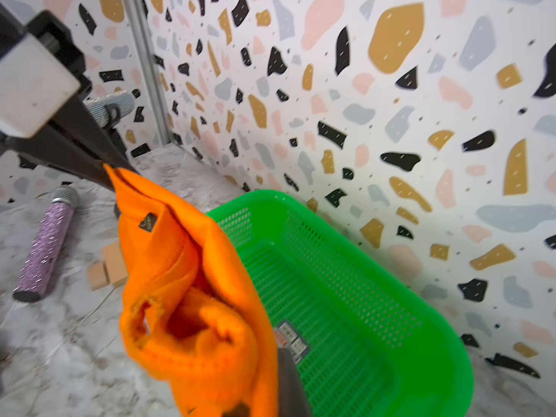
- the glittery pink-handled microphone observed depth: 403 millimetres
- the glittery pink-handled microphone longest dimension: 223 millimetres
